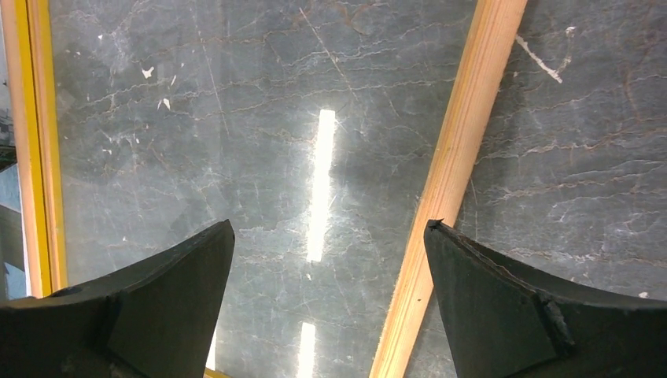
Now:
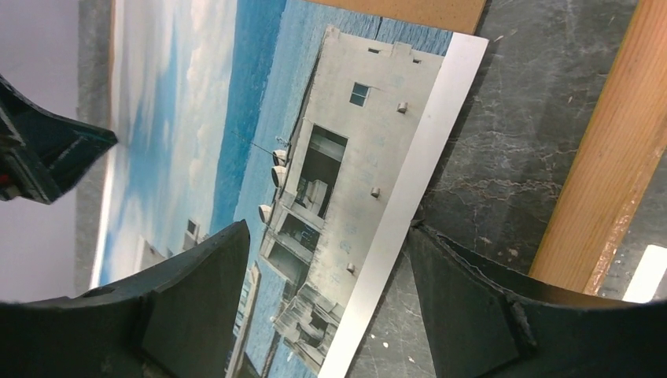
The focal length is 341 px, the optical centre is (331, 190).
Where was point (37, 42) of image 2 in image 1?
out of view
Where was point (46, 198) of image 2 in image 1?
out of view
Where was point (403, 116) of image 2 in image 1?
out of view
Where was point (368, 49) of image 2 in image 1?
out of view
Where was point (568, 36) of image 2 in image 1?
out of view
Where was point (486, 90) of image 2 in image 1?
out of view
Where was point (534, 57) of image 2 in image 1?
out of view
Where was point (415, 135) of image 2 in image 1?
out of view
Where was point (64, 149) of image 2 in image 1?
out of view
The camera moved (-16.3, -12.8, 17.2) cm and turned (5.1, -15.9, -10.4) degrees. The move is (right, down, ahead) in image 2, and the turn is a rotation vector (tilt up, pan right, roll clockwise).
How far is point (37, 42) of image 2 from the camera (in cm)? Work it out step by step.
In image 1: out of view, so can't triangulate
Depth ≈ 38.6 cm
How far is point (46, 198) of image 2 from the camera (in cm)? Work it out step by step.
In image 1: out of view, so can't triangulate
Depth ≈ 24.2 cm
